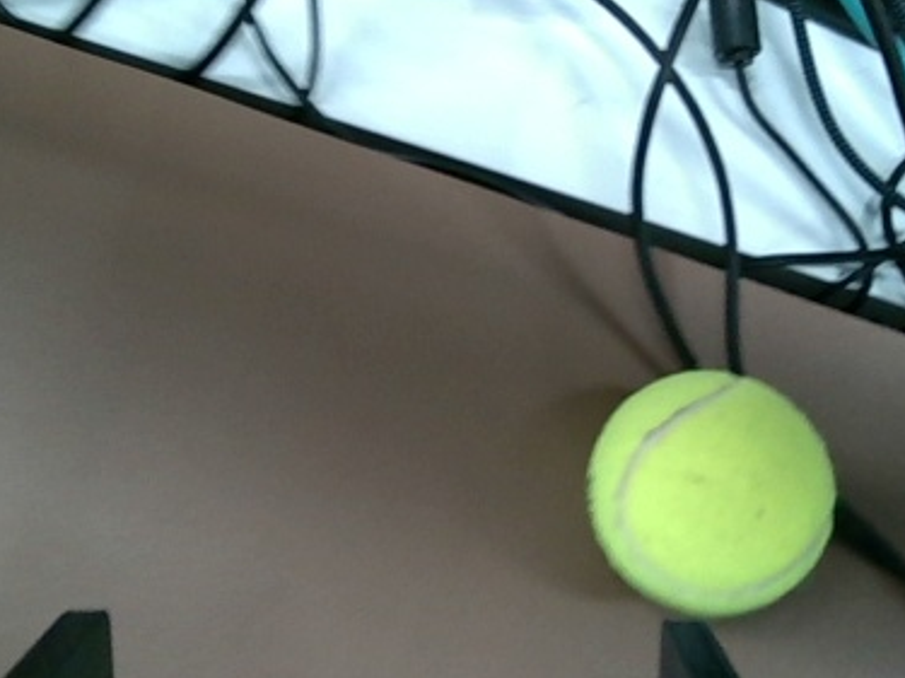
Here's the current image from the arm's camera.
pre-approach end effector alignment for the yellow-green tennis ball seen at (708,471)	right by 0.077m, then up by 0.007m
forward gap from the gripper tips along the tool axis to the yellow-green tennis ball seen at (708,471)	0.077m
